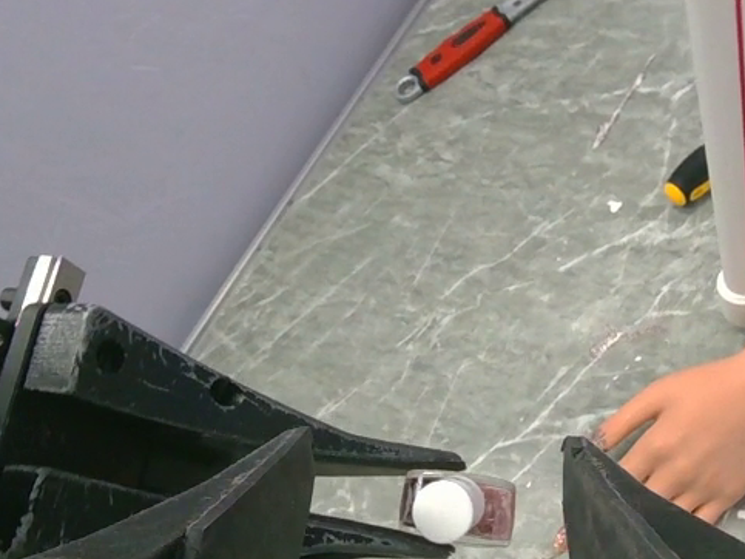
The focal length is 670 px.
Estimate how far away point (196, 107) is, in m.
0.645
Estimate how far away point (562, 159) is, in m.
0.581
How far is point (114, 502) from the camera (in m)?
0.149
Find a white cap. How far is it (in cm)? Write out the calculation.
Location: (449, 498)
Edges: (412, 510), (482, 510)
Apparent span = 482 - 412 = 70 px
Actual span: about 2.0 cm
Depth = focal length * actual span / apparent span = 670 * 2.0 / 70 = 19.1 cm
